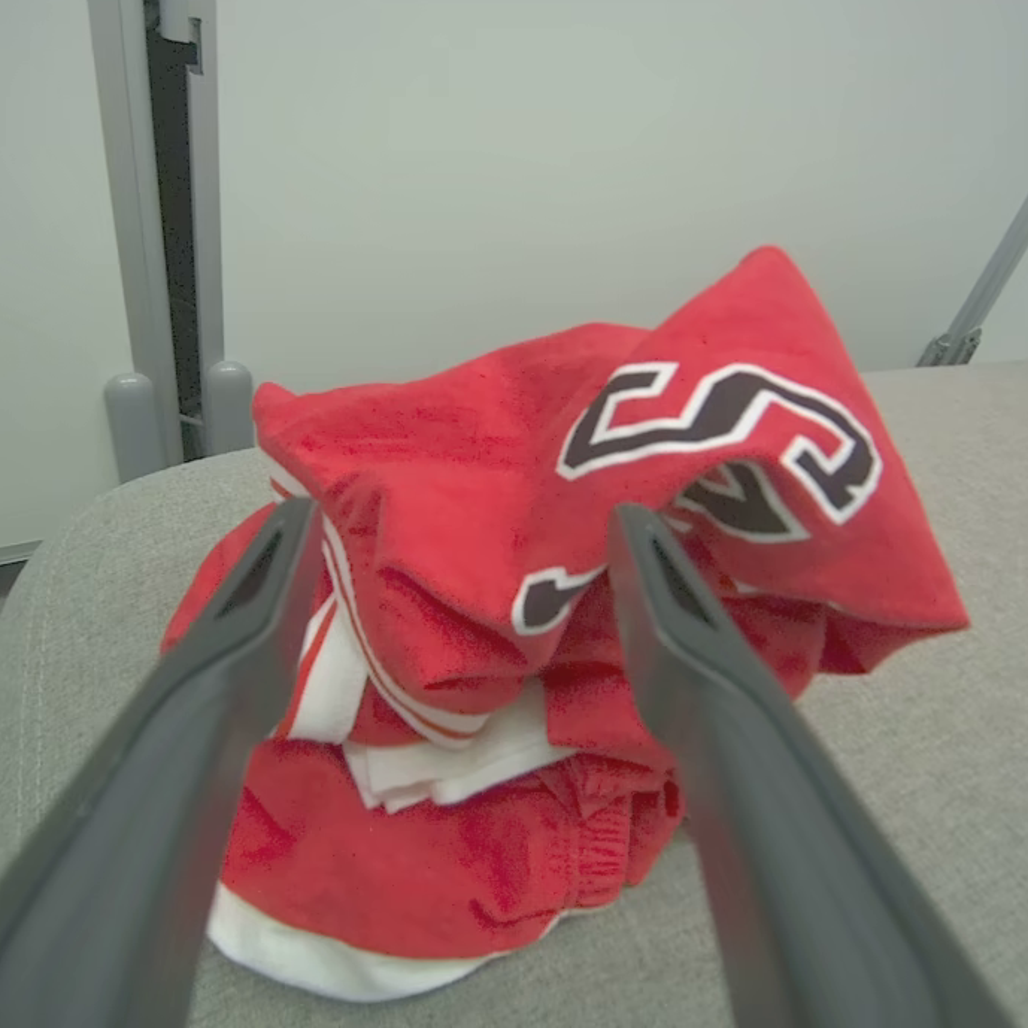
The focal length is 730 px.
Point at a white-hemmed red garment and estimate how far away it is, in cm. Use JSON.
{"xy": [418, 878], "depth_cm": 16.7}
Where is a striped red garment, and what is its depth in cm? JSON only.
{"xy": [715, 446], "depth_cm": 12.2}
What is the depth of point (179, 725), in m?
0.070
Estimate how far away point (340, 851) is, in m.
0.172
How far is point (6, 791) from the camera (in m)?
0.239
